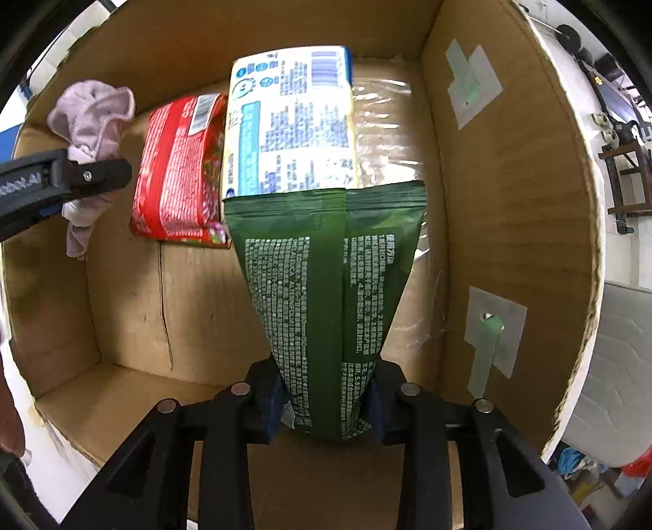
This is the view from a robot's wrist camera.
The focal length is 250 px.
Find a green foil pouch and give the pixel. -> (x=330, y=285)
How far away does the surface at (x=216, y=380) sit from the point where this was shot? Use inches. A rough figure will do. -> 7 in
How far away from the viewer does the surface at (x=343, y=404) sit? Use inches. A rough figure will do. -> 3 in
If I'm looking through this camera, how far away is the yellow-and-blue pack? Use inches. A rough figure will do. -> 4 in
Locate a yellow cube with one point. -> not in the image
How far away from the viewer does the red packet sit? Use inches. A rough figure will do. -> 5 in
